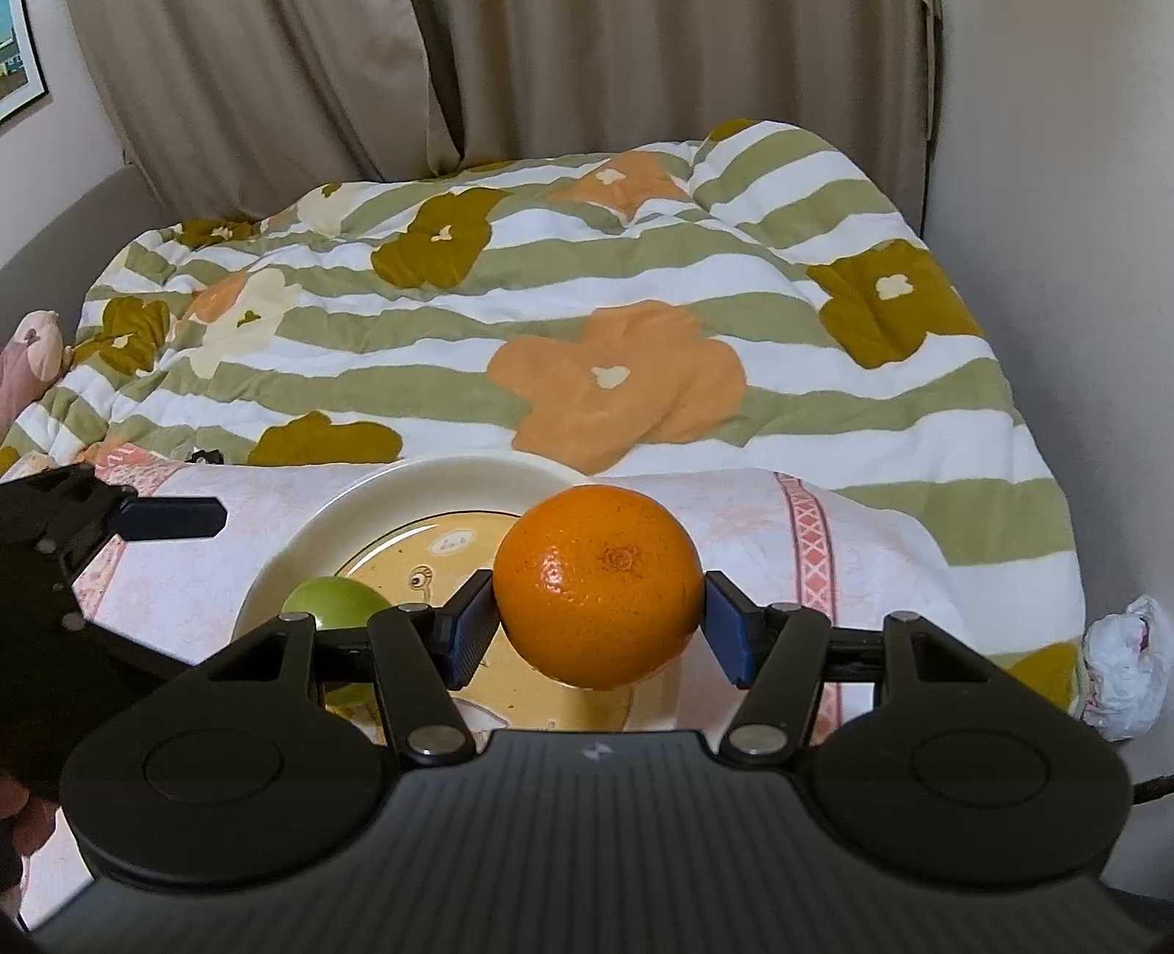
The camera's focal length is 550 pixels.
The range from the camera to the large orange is 4.7in.
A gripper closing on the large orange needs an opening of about 2.0in.
